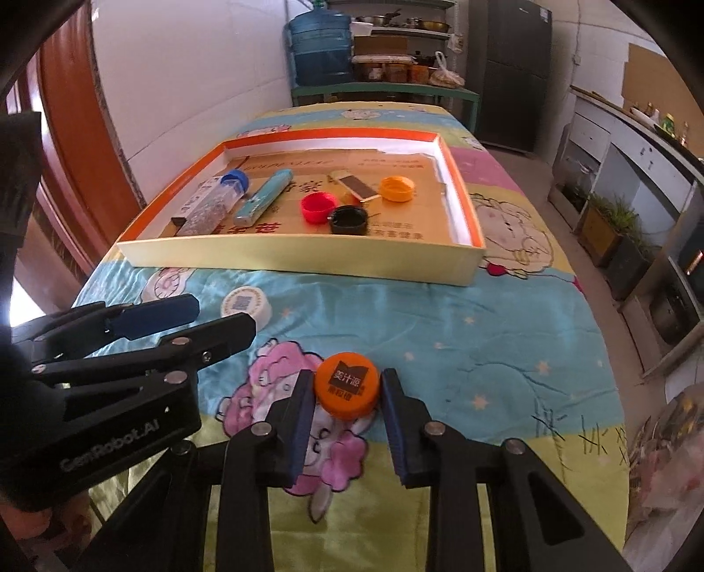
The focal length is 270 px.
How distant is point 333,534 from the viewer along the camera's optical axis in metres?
0.087

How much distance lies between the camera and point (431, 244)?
14.3cm

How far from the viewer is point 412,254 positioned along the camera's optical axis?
0.151 m

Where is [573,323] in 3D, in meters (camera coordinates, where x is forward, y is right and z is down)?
(0.142, 0.157, 0.011)

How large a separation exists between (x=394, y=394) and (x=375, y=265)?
0.087 meters

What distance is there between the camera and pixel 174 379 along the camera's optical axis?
6.3 cm

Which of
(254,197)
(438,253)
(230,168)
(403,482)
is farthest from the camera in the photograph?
(230,168)

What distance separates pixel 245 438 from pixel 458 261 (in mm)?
141

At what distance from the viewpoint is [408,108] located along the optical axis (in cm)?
50.4

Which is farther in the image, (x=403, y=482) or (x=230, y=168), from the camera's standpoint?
(x=230, y=168)

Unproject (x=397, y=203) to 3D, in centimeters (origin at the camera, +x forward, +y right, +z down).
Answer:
(22.2, 4.2, -9.2)

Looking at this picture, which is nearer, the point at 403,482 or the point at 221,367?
the point at 403,482

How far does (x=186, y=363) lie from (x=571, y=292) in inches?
9.69

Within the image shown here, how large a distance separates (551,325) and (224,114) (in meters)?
0.686

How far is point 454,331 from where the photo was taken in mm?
146

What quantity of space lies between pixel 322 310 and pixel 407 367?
59 millimetres

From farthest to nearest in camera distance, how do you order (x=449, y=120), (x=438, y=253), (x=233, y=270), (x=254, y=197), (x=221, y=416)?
(x=449, y=120) > (x=254, y=197) > (x=233, y=270) > (x=438, y=253) > (x=221, y=416)

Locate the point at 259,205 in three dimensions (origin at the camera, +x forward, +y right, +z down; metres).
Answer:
(0.214, -0.078, -0.089)

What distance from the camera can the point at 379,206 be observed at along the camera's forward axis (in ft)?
0.722

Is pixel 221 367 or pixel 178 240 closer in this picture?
pixel 221 367

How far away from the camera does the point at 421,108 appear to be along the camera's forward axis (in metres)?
0.519

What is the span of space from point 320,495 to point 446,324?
0.113 meters

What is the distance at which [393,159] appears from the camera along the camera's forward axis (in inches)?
11.12
